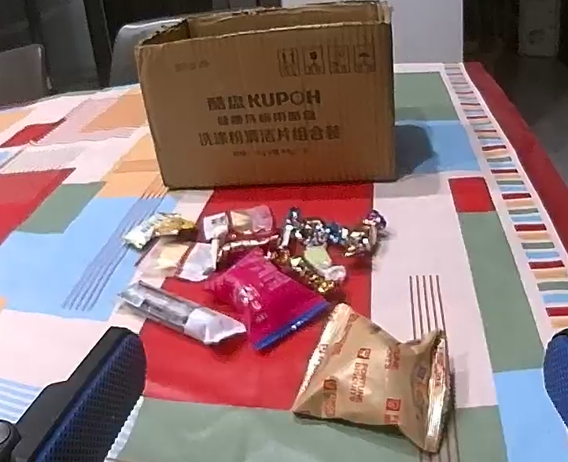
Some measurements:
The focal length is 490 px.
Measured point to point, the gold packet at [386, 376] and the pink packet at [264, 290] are 11.0cm apart.
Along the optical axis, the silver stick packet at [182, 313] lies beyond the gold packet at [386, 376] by 8.9cm.
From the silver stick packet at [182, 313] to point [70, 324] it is 9.9cm.
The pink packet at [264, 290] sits 30.9cm from the camera.
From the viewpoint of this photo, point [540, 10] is 293.3cm away.
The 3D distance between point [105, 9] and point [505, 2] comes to 293.1cm.
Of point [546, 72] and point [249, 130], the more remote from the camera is point [546, 72].
